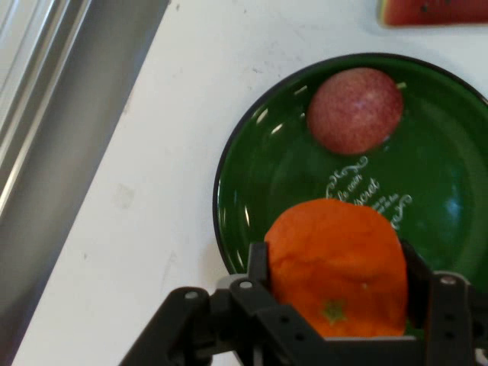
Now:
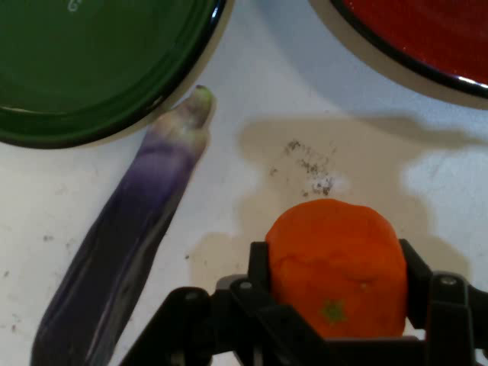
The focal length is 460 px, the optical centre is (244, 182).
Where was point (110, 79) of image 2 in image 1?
hidden
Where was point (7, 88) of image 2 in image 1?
hidden
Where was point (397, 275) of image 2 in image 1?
moved
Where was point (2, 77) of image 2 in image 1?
hidden
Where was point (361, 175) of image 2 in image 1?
out of view
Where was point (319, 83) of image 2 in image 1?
out of view
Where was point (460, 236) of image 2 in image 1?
out of view
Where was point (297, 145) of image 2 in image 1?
out of view
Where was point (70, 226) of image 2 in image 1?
out of view
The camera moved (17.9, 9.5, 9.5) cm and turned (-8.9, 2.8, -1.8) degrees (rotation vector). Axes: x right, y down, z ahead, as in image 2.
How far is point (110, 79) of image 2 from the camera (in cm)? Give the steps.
Same point in image 1: hidden, so can't triangulate
Depth ≈ 27.0 cm
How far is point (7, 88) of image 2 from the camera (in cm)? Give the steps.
Same point in image 1: hidden, so can't triangulate
Depth ≈ 28.8 cm
